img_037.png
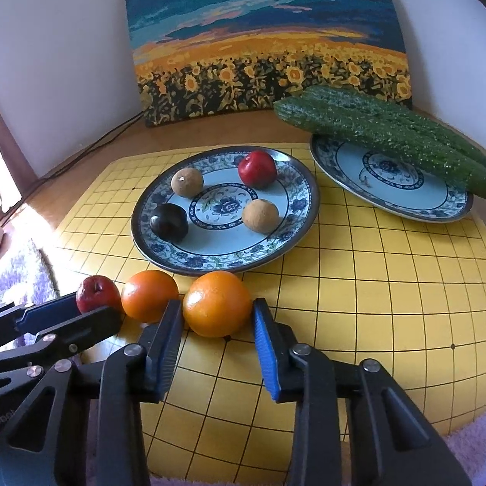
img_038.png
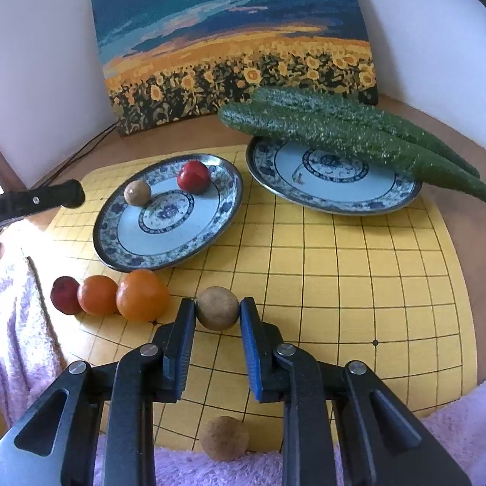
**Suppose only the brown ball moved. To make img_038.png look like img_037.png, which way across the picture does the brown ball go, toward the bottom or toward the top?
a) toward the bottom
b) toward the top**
b)

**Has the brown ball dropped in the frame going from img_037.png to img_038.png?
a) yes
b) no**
a)

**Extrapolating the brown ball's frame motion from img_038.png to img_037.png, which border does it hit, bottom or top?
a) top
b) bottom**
a)

